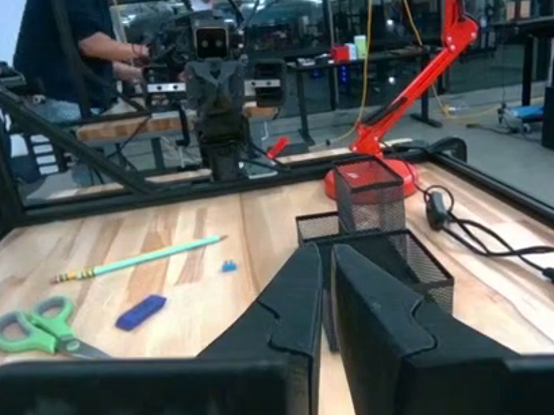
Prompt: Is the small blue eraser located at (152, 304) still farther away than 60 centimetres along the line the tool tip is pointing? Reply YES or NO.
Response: NO

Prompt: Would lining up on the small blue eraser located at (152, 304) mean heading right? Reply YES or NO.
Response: NO

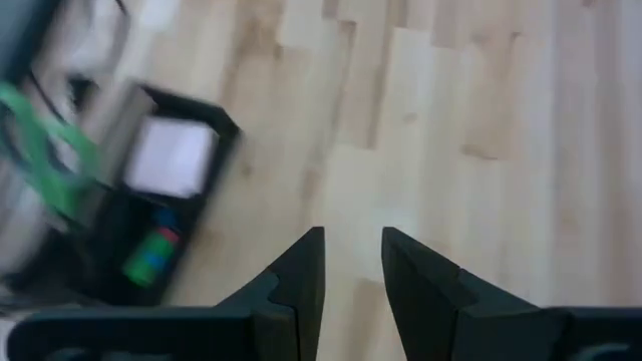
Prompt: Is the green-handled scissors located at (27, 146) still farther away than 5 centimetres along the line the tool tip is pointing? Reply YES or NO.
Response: YES

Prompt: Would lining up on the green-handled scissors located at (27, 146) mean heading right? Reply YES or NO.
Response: NO

